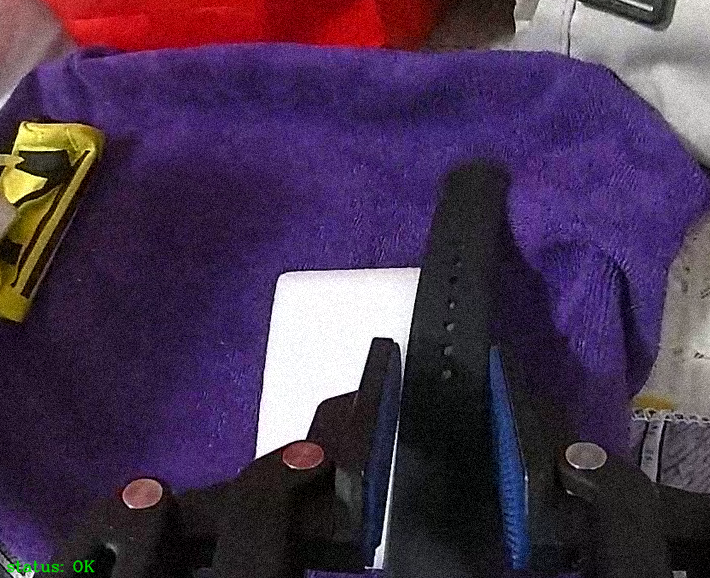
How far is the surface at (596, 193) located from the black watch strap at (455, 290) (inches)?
around 1.9 inches
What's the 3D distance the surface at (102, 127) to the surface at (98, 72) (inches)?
around 1.2 inches
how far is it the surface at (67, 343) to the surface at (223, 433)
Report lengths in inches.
around 3.6 inches
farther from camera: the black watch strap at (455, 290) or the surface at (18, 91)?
the surface at (18, 91)
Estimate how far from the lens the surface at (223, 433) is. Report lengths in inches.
around 6.7 inches
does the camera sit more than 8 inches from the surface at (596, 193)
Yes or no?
no
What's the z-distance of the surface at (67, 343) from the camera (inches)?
around 8.1 inches
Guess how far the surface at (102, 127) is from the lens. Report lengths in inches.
around 9.9 inches
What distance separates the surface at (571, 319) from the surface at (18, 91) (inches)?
around 12.8 inches
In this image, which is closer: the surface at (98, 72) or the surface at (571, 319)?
the surface at (571, 319)
